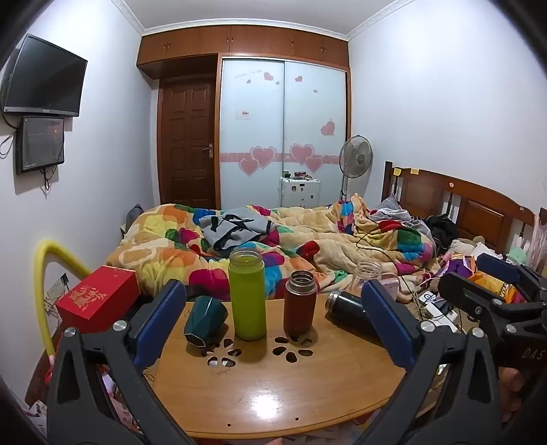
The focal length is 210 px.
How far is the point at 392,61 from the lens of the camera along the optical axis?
4.213 ft

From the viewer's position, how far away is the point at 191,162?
2.69 m

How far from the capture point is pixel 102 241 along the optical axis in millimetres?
1344

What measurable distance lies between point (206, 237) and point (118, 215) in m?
1.43

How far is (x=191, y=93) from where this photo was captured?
2.35 m

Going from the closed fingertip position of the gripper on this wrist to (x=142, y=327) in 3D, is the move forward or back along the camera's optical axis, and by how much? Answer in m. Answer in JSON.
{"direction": "back", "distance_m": 0.061}

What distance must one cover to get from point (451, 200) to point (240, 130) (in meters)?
2.09

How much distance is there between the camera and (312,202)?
2.02m

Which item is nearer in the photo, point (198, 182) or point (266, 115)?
point (266, 115)

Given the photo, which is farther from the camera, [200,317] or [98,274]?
[98,274]

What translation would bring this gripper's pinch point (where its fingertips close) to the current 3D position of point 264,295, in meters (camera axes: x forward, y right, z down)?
(0.227, -0.018, 0.098)

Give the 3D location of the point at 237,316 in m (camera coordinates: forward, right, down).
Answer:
(0.354, -0.067, 0.175)

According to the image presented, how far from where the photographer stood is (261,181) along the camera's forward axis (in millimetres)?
2351

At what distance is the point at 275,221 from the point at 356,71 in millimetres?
2122

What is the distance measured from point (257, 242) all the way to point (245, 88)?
1882mm

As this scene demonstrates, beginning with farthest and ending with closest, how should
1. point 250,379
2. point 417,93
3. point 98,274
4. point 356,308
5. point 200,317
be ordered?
point 417,93
point 98,274
point 356,308
point 200,317
point 250,379

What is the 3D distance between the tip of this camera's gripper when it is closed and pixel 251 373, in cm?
27.9

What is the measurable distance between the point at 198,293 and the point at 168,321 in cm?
58.4

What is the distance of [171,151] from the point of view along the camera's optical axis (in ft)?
8.46

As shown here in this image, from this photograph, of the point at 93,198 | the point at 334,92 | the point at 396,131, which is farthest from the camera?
the point at 334,92

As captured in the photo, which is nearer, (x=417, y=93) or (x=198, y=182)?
(x=417, y=93)

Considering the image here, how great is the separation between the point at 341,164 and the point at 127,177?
2.23 meters

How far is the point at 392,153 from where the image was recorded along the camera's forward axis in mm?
1615

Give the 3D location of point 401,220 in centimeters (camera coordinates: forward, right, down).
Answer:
(92.6, 64.3, -0.3)

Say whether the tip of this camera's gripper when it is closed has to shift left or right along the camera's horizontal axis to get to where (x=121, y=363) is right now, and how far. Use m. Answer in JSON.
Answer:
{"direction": "left", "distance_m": 0.053}

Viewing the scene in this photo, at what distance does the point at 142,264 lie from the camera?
0.60 m

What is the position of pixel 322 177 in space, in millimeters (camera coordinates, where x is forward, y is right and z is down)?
(2434, 583, -517)
